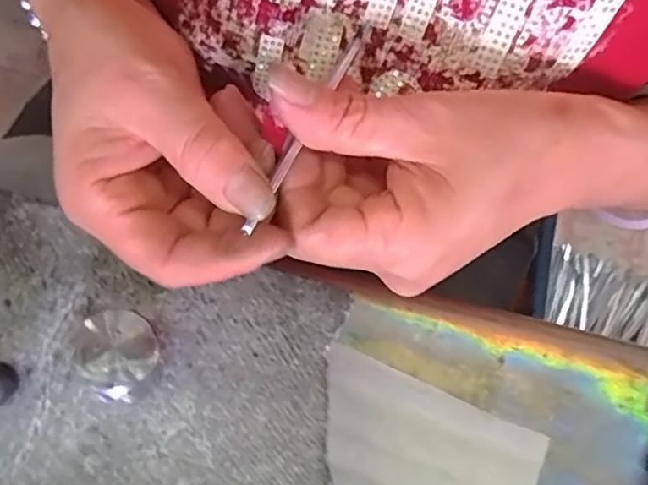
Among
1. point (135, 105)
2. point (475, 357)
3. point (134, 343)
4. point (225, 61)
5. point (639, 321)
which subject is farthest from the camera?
point (639, 321)

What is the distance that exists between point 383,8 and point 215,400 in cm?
16.8

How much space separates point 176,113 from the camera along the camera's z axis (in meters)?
0.185

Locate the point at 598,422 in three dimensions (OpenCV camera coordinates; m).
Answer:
(0.139, 0.093, 0.293)

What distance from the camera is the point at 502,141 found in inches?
8.01

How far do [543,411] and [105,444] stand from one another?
217 mm

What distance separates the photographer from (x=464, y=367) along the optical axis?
0.301 meters

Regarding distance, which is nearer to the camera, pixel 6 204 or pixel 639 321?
pixel 6 204

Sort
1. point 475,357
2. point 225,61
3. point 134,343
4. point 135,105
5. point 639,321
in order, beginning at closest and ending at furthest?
point 135,105 < point 134,343 < point 225,61 < point 475,357 < point 639,321

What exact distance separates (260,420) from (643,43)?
0.661 feet

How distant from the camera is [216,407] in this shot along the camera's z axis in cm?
22.4

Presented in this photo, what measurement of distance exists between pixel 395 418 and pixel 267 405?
79 millimetres

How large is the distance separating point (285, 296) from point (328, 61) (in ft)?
0.329

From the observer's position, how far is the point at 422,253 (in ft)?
0.646

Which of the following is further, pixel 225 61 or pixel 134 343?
pixel 225 61

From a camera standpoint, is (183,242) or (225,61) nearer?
(183,242)

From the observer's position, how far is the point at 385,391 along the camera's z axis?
0.279 m

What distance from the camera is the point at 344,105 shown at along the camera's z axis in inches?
8.01

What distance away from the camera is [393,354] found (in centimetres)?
30.0

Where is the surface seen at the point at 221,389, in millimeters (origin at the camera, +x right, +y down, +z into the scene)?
(-43, 62, 228)

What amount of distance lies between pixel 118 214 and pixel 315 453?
120 mm

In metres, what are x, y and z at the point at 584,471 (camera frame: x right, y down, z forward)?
(0.129, 0.116, 0.284)

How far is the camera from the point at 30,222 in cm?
25.7
